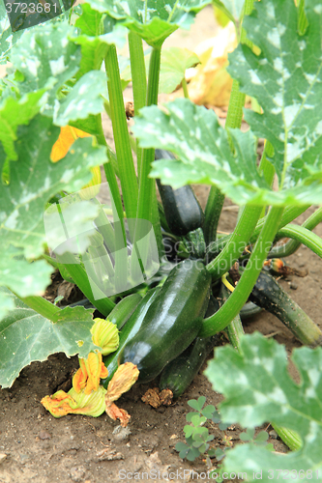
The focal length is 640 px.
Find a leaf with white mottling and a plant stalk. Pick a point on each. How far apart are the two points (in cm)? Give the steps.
Leaf with white mottling: at (200, 151), depth ≈ 72.5 cm
Plant stalk: at (121, 134), depth ≈ 89.6 cm
Gap in the image plane ≈ 11.0 cm
Depth gap = 89.6 - 72.5 = 17.1 cm
Total distance = sqrt(gap in the image plane^2 + depth gap^2) = sqrt(11.0^2 + 17.1^2) = 20.3 cm
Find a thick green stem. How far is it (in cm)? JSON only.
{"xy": [148, 159], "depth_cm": 87.9}
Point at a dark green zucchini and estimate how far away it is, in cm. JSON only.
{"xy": [170, 320], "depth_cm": 90.4}
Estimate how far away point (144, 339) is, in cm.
89.5
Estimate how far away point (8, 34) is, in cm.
102.9
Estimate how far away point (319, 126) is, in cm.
76.5
